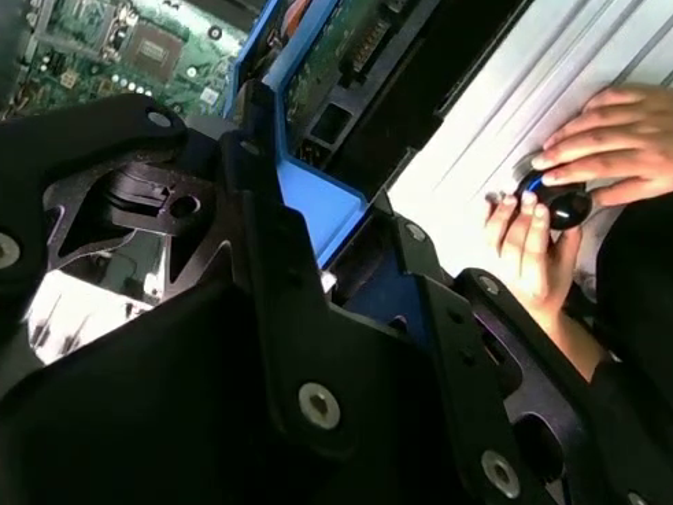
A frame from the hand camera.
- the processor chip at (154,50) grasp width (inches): 1.6
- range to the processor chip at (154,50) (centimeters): 44.4
